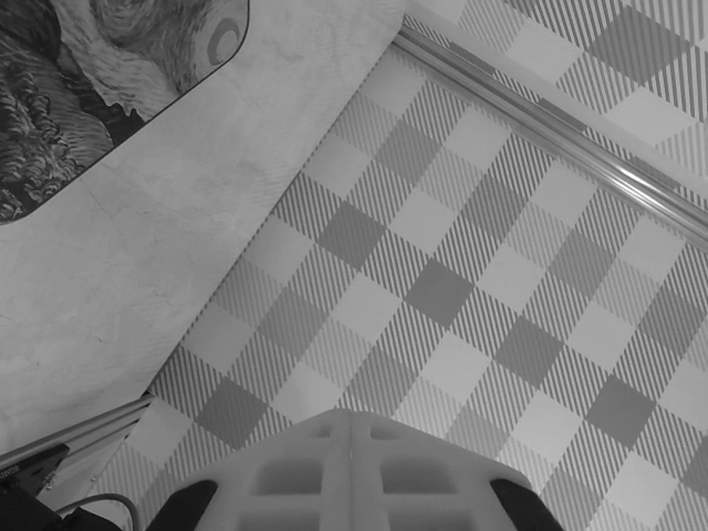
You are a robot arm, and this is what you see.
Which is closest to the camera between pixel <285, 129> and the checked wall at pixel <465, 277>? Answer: Pixel <285, 129>
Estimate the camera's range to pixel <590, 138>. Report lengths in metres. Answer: 0.72 meters
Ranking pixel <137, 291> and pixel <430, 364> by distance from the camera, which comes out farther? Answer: Pixel <430, 364>
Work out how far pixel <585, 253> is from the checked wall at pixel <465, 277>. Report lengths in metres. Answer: 0.21 meters
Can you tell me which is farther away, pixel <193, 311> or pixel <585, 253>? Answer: Pixel <585, 253>
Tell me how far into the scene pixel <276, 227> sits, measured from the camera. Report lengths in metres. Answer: 0.73 meters
